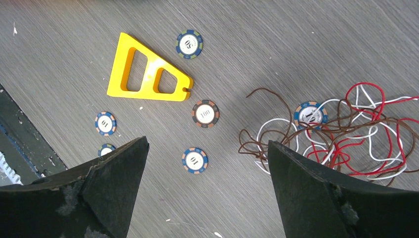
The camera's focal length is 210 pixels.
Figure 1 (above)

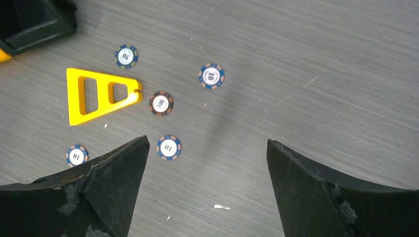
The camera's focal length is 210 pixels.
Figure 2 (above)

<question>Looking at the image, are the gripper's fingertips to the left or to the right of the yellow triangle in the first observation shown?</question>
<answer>right</answer>
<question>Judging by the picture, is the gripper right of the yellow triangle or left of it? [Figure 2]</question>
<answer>right</answer>
